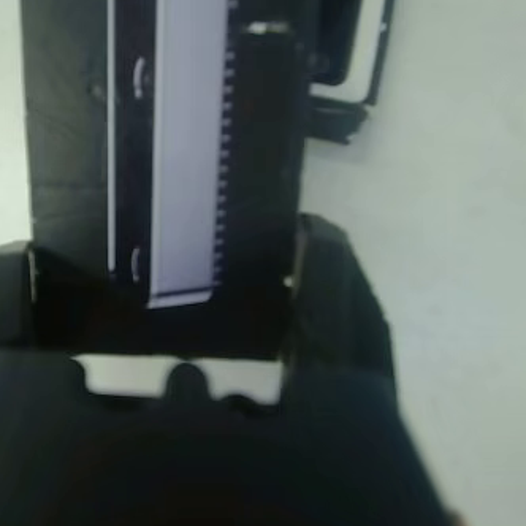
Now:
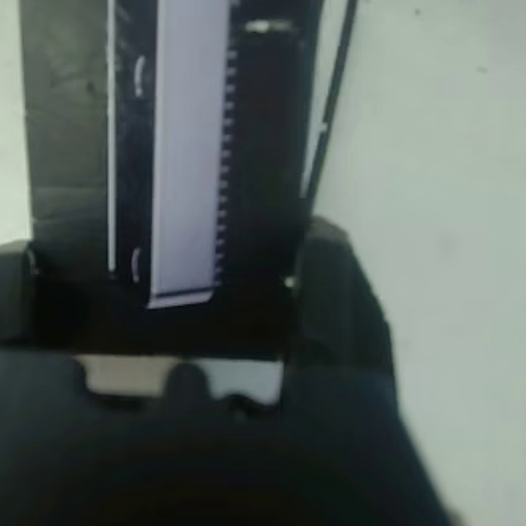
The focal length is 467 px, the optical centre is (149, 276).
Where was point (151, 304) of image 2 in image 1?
moved
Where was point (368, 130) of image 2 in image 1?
[429, 36]
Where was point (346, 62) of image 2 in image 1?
out of view
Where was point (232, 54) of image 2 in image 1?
moved
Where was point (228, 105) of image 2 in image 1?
moved
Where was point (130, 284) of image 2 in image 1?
moved
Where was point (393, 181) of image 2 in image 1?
[456, 78]
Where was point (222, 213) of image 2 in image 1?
moved
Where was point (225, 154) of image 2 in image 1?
moved
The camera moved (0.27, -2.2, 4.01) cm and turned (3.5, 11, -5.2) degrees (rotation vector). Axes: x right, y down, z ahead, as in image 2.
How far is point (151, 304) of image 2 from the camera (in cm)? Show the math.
Same point in image 1: it moved, so can't triangulate
Depth by eye ≈ 10.0 cm
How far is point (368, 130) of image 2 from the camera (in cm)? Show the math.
Same point in image 1: (429, 36)
Lens distortion: small
With the camera's turn undone = (429, 36) rotated by (-3.5, -11, 5.2) degrees = (330, 110)
Disparity in x = 330 - 368 = -38 px
Pixels from centre = 330 - 149 = 181 px
Depth = (focal length × move right - pixels from centre × move ahead) / disparity = (467 × 0.27 - 181 × 4.01) / (-38) = (126.09 - 725.81) / (-38) = -599.72 / (-38) = 15.8 cm
